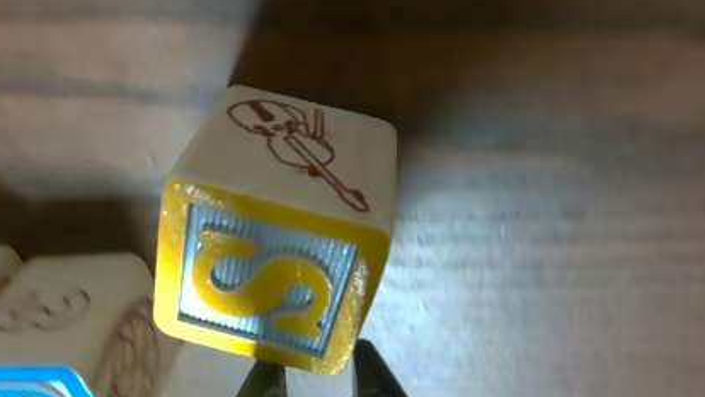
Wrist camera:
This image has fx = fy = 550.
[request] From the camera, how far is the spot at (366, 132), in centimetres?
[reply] about 9.0 cm
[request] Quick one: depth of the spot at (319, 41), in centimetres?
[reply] about 8.7 cm
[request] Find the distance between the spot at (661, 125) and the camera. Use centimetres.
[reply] about 9.0 cm
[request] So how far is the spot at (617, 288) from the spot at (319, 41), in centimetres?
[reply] about 7.2 cm
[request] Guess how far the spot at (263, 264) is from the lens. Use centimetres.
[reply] about 7.7 cm
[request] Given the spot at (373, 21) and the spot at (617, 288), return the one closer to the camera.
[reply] the spot at (373, 21)
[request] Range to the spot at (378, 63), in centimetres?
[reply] about 8.8 cm
